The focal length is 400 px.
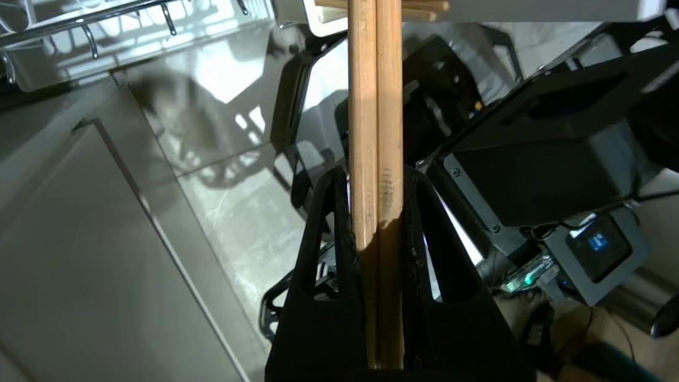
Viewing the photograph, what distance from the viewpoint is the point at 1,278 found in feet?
0.718

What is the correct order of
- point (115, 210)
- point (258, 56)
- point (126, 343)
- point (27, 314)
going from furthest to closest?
point (258, 56) → point (115, 210) → point (126, 343) → point (27, 314)

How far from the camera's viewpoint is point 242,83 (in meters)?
0.937

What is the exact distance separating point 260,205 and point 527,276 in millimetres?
732

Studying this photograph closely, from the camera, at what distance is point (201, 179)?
3.228 feet

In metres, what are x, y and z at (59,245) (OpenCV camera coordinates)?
(-0.214, 0.041, 0.297)

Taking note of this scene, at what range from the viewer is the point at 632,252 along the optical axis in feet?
1.618

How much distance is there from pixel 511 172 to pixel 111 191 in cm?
44.7

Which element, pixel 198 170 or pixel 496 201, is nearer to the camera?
pixel 496 201

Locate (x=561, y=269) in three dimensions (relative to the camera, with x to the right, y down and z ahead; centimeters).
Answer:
(27.1, 9.6, 48.8)

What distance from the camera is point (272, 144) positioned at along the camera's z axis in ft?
3.363

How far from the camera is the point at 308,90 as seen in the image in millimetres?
767

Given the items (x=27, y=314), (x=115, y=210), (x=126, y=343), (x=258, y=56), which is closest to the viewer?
(x=27, y=314)

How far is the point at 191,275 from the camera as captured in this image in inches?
25.26

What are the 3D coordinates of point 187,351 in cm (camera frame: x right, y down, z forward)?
(-17.7, 18.6, 45.3)

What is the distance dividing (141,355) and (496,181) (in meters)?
0.391

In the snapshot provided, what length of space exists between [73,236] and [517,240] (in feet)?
1.580

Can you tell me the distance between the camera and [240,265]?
1.118 meters

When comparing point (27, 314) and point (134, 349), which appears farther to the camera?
point (134, 349)

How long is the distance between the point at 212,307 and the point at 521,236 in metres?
0.505

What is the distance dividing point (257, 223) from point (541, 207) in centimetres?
81.2

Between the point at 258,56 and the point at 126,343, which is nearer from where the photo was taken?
the point at 126,343

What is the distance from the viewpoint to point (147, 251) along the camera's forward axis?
0.485 m
